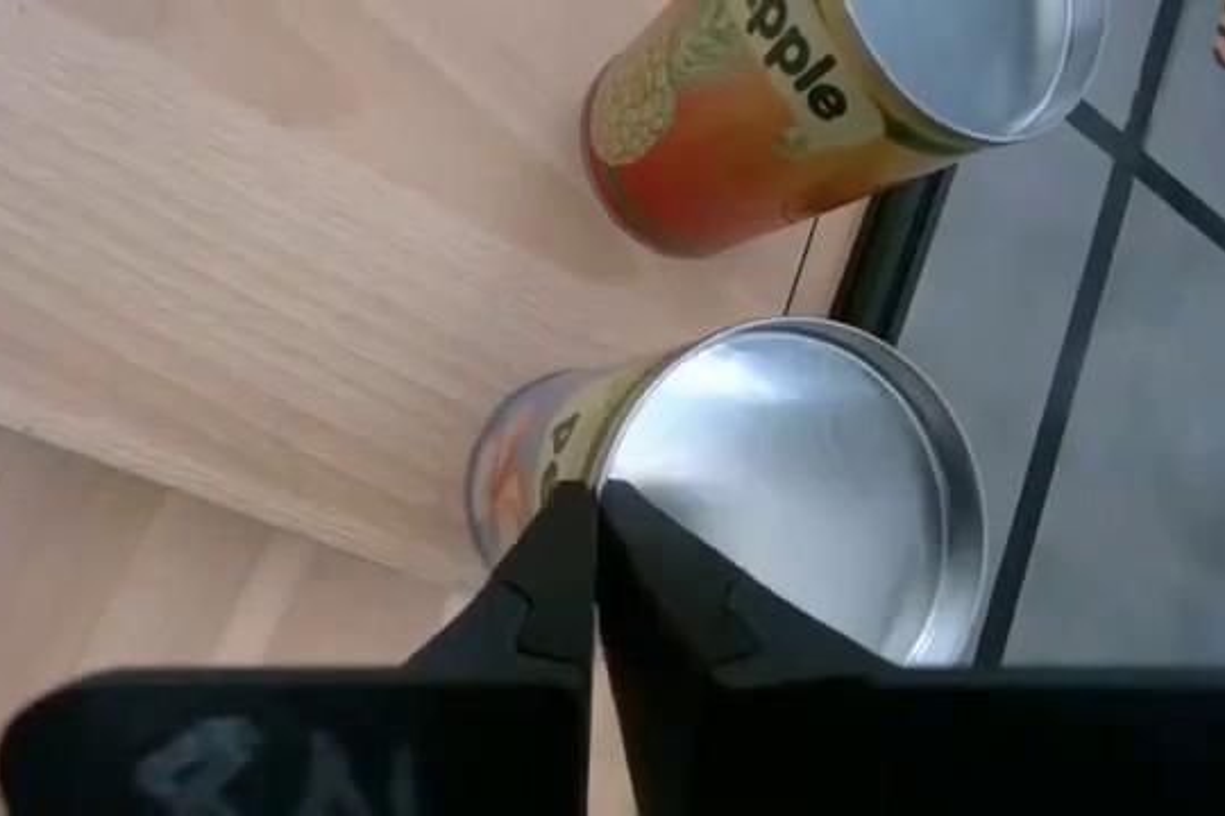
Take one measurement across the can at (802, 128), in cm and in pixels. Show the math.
Real size: about 11.0 cm
Edge pixels: (584, 128), (1049, 128)
Size in pixels = 1049 - 584 = 465 px
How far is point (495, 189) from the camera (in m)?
0.206
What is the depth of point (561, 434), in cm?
13.4
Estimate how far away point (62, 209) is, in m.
0.169
